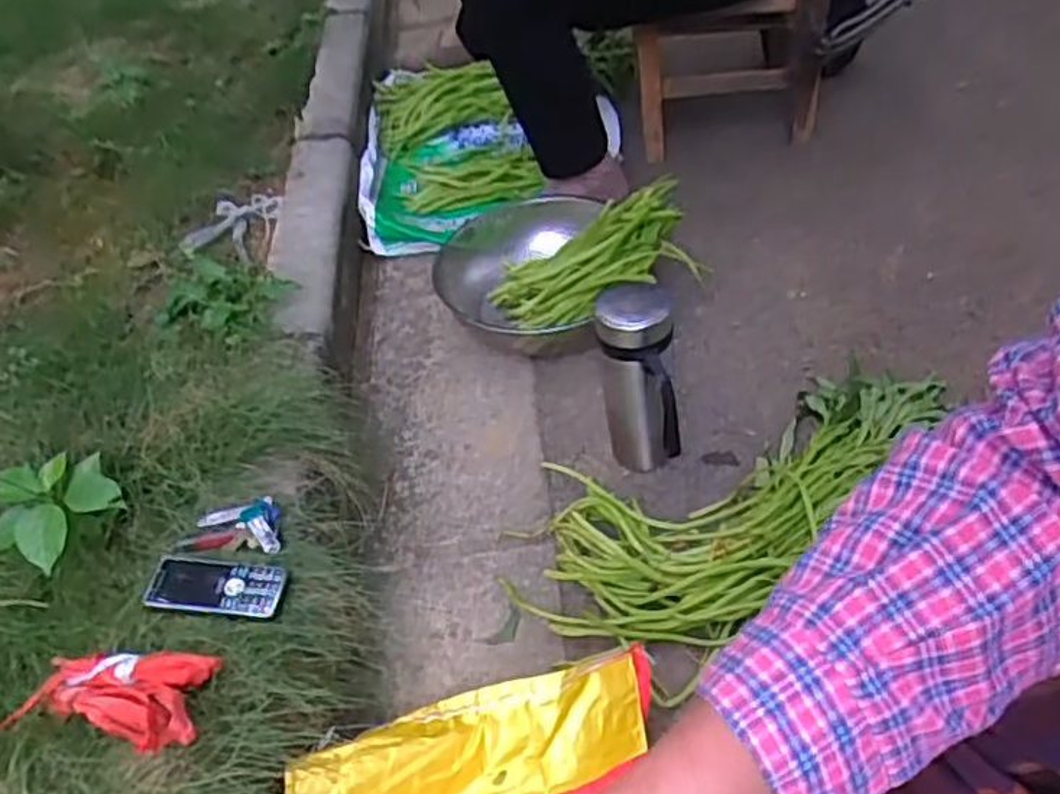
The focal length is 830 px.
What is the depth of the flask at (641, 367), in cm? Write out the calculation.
Endpoints: (630, 283), (642, 473)
Physical size ≈ 21.9 cm
Size in pixels = √((642 - 630)² + (473 - 283)²) = 190 px
Distance from the camera = focal length × physical size / size in pixels = 830 × 21.9 / 190 = 95.7 cm
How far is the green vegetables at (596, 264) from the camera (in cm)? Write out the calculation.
Endpoints: (490, 294), (681, 217)
Physical size ≈ 30.3 cm
Size in pixels = √((681 - 490)² + (294 - 217)²) = 206 px
Distance from the camera = focal length × physical size / size in pixels = 830 × 30.3 / 206 = 122.1 cm
